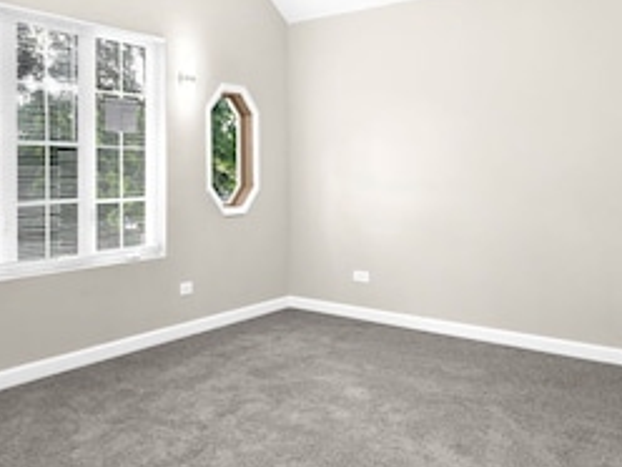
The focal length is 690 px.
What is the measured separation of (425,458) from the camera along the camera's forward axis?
131 inches

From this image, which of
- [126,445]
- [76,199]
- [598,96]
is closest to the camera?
[126,445]

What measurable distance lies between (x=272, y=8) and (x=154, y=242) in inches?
93.8

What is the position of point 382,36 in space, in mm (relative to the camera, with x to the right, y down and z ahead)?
(519, -1582, 5658)

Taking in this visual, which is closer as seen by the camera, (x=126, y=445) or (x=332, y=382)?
(x=126, y=445)

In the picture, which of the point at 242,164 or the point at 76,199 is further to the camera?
the point at 242,164

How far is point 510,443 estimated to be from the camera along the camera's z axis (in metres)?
3.58

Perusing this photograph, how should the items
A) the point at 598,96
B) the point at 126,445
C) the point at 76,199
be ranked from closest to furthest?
1. the point at 126,445
2. the point at 76,199
3. the point at 598,96

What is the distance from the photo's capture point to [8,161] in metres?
3.70

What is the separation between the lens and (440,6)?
17.8 feet

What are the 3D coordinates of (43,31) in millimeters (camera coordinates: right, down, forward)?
(-1629, -1237, 3884)

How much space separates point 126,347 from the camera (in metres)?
4.51

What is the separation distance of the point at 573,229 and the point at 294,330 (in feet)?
6.54

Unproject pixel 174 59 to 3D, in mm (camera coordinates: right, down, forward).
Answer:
(-997, -1266, 4822)

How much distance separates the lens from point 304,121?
6060 mm

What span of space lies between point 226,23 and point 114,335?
257 centimetres

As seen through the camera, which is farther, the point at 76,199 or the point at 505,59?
the point at 505,59

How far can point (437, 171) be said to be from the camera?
18.2 feet

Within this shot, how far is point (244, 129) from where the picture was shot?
18.9ft

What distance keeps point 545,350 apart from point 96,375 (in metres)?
3.04

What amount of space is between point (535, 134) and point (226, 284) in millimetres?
2431

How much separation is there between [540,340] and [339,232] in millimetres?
1616

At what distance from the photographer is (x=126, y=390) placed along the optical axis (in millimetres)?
3826
